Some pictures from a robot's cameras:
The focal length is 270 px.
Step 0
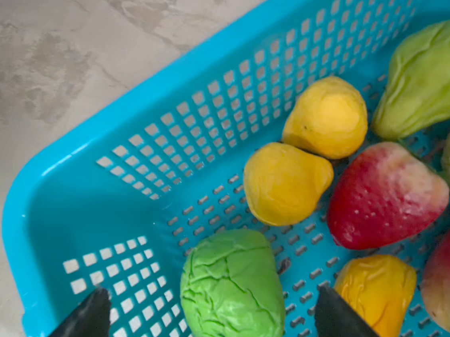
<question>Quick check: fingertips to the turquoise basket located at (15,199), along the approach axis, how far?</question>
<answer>4.9 centimetres</answer>
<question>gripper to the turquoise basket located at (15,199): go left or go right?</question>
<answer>Left</answer>
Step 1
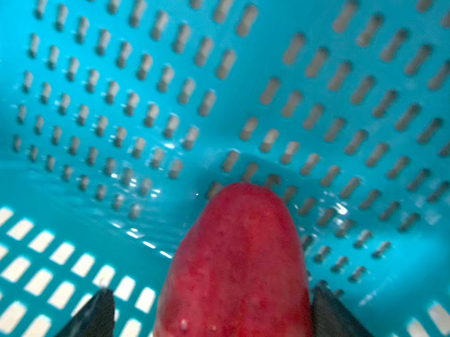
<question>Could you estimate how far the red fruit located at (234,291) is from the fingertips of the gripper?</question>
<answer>1.1 centimetres</answer>
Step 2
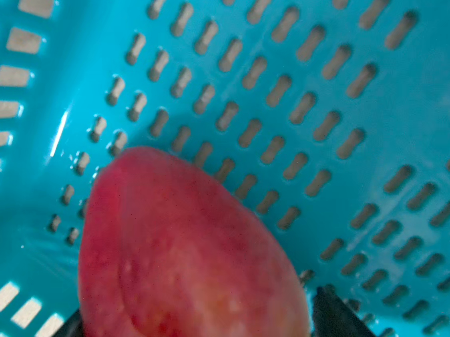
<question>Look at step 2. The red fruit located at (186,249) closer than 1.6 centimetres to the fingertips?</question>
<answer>No</answer>
